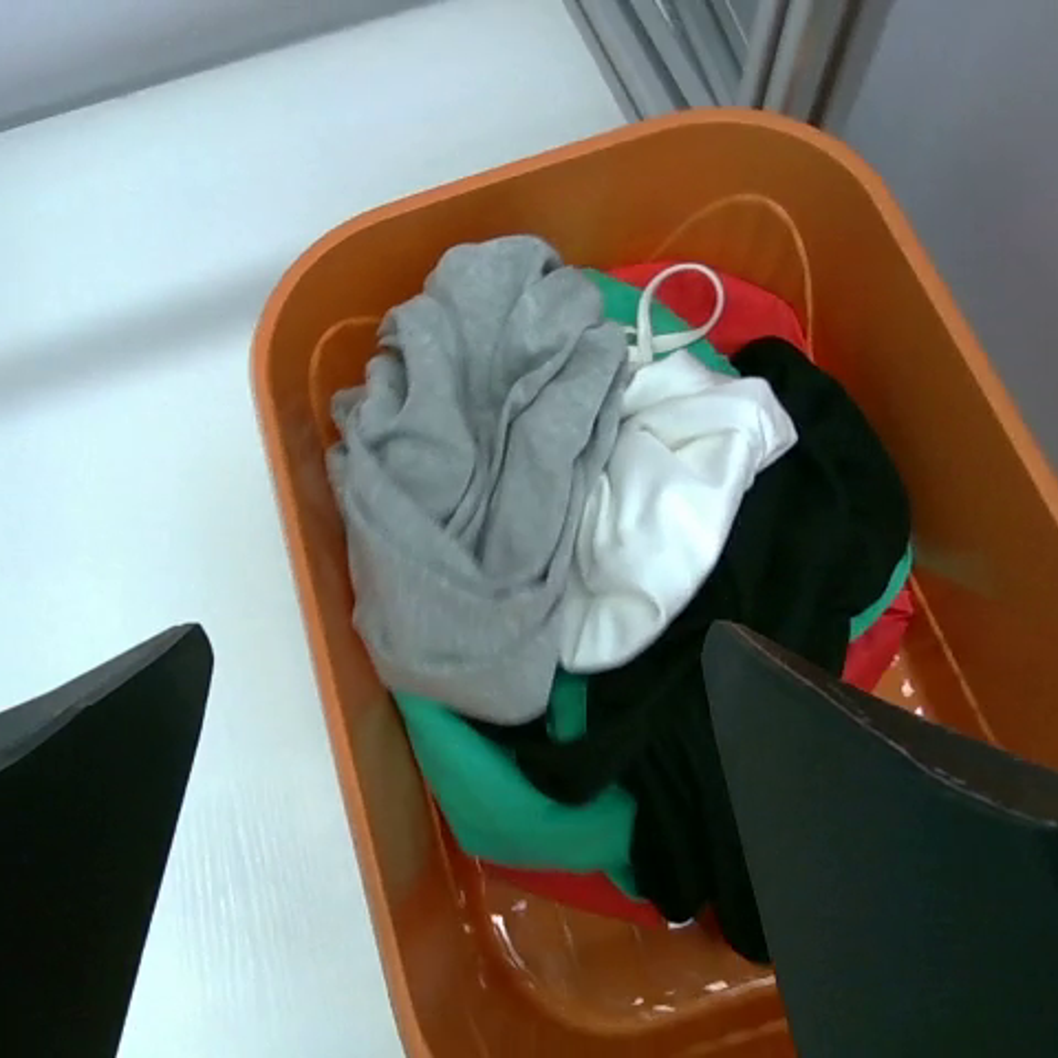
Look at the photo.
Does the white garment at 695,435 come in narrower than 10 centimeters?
Yes

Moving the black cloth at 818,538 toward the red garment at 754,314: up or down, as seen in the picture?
up

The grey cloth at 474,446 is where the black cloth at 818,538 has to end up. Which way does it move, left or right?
left

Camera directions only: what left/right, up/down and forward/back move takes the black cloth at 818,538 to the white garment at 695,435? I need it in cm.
left: 5.3, up: 3.9, back: 1.5

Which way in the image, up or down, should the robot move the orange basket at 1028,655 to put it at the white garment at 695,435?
up

